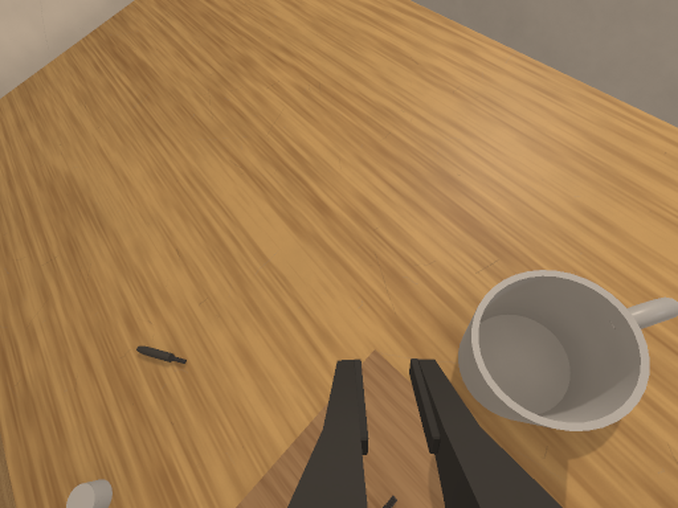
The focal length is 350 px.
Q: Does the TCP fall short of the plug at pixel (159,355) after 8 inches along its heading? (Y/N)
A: N.
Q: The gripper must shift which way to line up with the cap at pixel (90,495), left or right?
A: Left.
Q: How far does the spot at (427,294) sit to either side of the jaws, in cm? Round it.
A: Right: 5 centimeters.
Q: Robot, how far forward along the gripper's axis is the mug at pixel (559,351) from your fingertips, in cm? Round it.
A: Around 8 centimeters.
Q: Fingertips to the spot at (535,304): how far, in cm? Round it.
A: Around 13 centimeters.
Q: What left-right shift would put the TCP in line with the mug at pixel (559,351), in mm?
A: Right: 122 millimeters.
